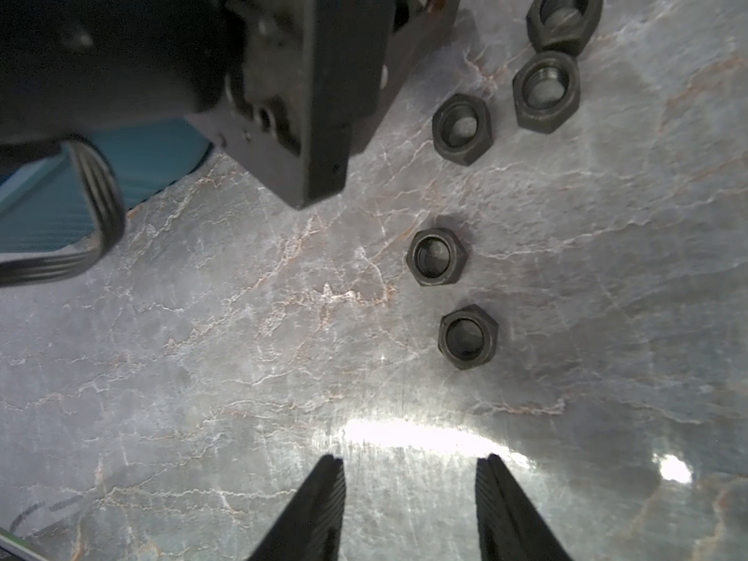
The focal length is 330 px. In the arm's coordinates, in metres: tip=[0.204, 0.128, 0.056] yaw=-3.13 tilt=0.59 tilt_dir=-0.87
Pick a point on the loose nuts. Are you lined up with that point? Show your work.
Loose nuts: pixel (469, 335)
Going straight down, the gripper lands at: (450, 419)
Offset right in the image ≈ 0.009 m
Offset up in the image ≈ 0.034 m
Image right, in the arm's axes = (cos(yaw), sin(yaw)) = (cos(-3.13), sin(-3.13)) = (-1.000, -0.012)
Image up, in the arm's axes = (-sin(yaw), cos(yaw)) = (0.012, -1.000)
Move = offset right × image right + offset up × image up = 0.009 × (-1.000, -0.012) + 0.034 × (0.012, -1.000) = (-0.009, -0.034) m
Target = tip + move = (0.204, 0.128) + (-0.009, -0.034) = (0.195, 0.094) m
Length of the move = √((-0.009)² + (-0.034)²) = 0.035 m
Lined up (within 0.02 m)? 0.035 ≥ 0.02, so no
